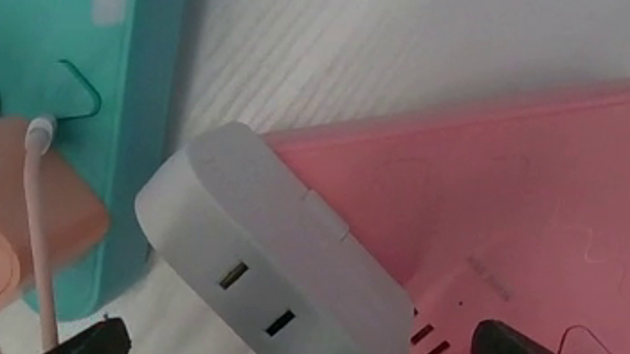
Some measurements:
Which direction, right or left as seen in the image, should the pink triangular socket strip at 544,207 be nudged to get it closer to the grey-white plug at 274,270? Left
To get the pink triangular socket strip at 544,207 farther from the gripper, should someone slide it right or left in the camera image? Right
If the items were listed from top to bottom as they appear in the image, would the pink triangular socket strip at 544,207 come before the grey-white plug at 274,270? Yes
